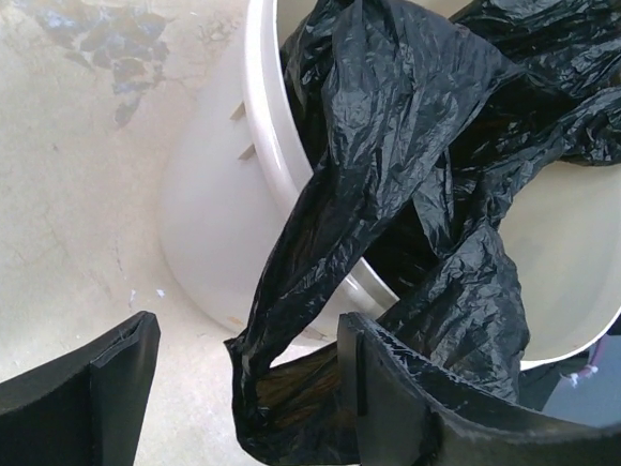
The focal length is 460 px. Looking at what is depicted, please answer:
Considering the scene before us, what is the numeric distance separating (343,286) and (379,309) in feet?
0.057

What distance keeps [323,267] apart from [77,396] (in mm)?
75

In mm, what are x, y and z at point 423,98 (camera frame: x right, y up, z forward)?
(37, 44, 155)

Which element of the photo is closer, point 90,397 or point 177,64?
point 90,397

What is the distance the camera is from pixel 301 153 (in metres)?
0.152

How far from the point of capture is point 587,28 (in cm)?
24.8

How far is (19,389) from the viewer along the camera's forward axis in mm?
81

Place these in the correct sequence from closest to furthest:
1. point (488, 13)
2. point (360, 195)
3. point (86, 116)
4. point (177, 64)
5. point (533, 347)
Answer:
point (360, 195) < point (533, 347) < point (488, 13) < point (86, 116) < point (177, 64)

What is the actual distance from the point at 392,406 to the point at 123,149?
1.098 ft

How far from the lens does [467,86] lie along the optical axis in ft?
0.547

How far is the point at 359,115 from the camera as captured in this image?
14.1 cm

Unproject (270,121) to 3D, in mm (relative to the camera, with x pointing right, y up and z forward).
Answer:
(-14, 38, 157)

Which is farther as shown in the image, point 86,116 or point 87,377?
point 86,116

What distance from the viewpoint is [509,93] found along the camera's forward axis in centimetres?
24.2

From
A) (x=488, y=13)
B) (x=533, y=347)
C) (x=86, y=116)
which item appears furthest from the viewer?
(x=86, y=116)

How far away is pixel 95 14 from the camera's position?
377 millimetres

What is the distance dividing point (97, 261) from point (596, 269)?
324mm

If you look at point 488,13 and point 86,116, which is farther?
point 86,116

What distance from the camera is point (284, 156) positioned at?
15.6 centimetres

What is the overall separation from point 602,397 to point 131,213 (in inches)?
24.45

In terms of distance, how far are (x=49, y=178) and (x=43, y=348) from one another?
0.409ft

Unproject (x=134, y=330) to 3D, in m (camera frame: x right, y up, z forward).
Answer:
(-0.048, -0.027, 0.122)

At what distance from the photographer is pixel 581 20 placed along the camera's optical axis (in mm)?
248
